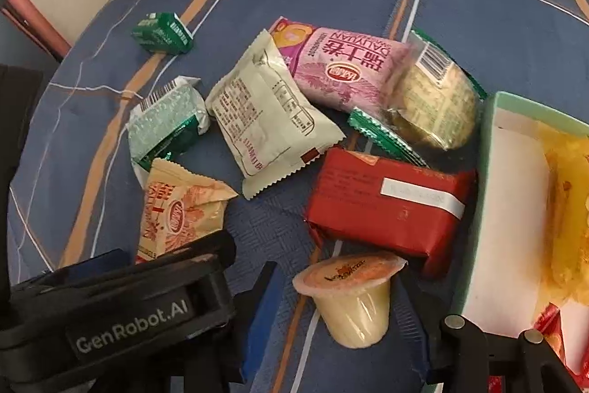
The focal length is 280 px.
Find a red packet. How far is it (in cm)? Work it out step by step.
Location: (386, 202)
Endpoints: (315, 183), (457, 226)
Size in pixels = sqrt((457 - 315)^2 + (226 - 183)^2) = 148 px
Physical size: about 7.0 cm
Depth = focal length * physical size / size in pixels = 280 * 7.0 / 148 = 13.2 cm
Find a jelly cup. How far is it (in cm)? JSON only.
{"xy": [351, 297], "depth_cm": 9.9}
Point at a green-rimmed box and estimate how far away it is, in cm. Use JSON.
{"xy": [485, 193], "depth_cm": 11.0}
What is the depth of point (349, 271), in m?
0.11
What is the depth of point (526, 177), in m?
0.14
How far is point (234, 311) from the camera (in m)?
0.07
